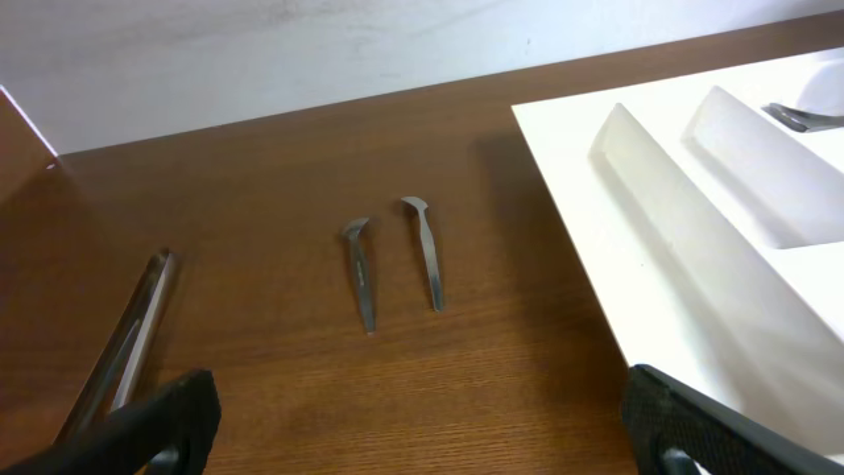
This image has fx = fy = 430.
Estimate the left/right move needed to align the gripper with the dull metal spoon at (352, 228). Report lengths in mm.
Close to 62mm to the left.
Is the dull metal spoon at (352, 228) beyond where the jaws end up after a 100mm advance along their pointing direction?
yes
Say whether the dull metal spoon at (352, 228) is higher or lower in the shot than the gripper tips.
The dull metal spoon at (352, 228) is higher in the shot.
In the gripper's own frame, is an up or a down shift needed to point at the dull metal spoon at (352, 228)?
Move the gripper down.
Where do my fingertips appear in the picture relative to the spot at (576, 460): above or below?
In the picture, the fingertips are above the spot at (576, 460).
